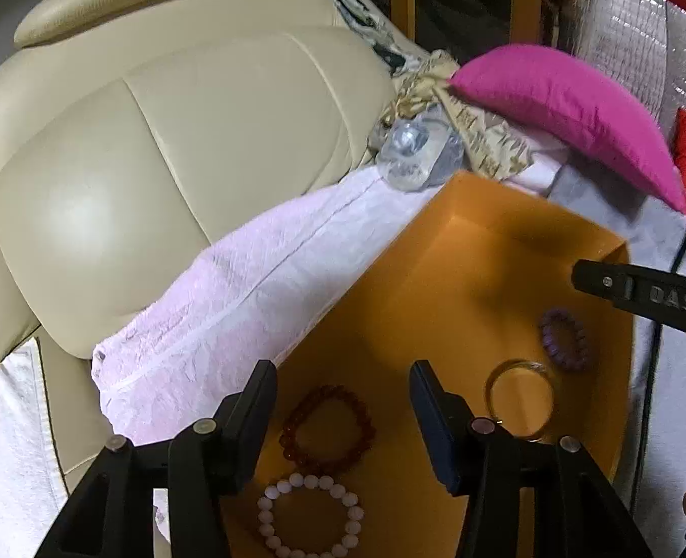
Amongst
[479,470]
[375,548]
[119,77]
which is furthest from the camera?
[119,77]

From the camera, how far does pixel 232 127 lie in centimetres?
30.3

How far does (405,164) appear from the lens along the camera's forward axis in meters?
0.394

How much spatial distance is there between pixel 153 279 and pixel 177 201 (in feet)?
0.270

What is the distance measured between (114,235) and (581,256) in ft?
1.551

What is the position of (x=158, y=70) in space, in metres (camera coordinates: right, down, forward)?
(-0.218, -0.250, 0.257)

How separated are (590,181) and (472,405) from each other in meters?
0.420

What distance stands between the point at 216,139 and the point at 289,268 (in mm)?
165

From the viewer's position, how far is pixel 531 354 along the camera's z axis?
208 mm

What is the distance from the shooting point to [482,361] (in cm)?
21.1

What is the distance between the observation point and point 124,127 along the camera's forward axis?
23.5 centimetres

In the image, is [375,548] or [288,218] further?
[288,218]

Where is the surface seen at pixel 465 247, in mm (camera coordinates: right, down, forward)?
(125, -32, 298)

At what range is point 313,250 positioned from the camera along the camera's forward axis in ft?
1.060

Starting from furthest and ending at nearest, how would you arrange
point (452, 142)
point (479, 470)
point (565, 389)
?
point (452, 142) > point (565, 389) > point (479, 470)

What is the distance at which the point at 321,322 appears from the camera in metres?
0.182

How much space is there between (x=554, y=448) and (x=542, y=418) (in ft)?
0.492

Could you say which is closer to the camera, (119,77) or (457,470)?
(457,470)

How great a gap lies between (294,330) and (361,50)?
1.612ft

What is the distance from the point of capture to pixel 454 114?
0.412 metres

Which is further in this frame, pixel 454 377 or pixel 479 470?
pixel 454 377

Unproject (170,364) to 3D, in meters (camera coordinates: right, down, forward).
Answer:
(-0.157, 0.076, 0.243)

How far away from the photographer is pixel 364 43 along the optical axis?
47.0 cm
